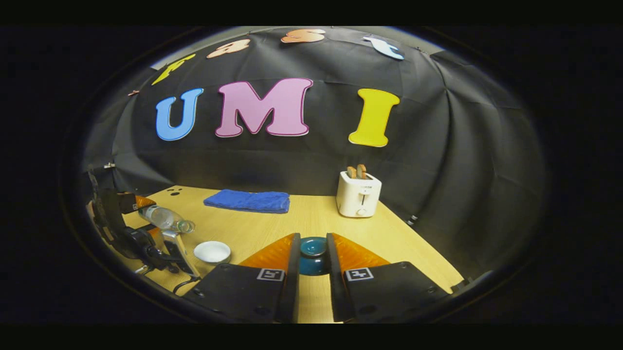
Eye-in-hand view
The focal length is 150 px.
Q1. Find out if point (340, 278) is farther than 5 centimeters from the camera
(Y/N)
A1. Y

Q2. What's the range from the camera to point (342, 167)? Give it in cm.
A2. 56.6

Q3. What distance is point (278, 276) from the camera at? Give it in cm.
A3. 6.3

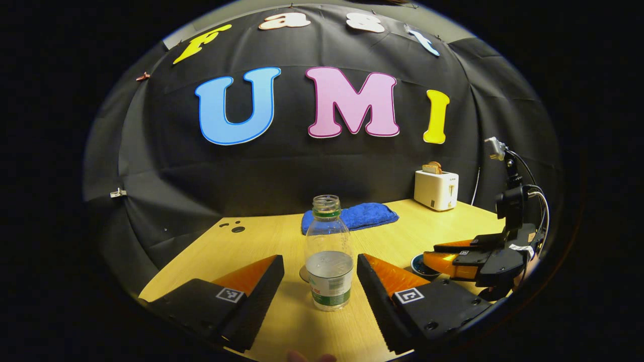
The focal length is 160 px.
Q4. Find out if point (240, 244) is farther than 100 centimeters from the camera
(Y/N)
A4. N

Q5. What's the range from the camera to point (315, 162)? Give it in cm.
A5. 55.3

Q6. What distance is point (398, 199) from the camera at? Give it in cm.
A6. 70.2

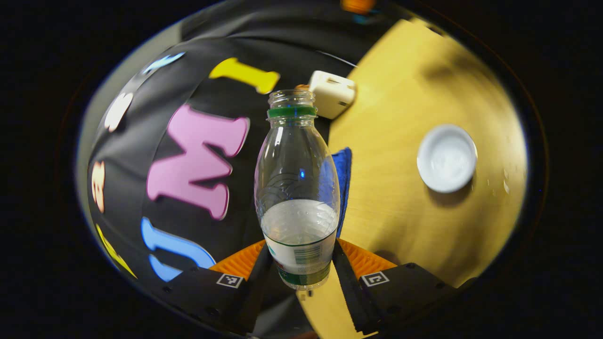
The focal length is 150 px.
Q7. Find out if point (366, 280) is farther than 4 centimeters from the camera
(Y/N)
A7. Y

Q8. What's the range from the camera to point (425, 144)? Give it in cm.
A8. 12.4

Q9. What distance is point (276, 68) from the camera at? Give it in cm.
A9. 52.2

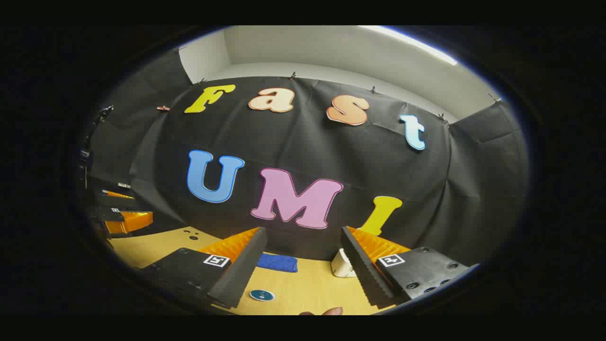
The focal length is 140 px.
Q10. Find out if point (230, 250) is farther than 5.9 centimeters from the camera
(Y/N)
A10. Y

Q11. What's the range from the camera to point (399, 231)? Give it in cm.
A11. 60.0

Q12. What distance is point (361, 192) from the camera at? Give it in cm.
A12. 60.6

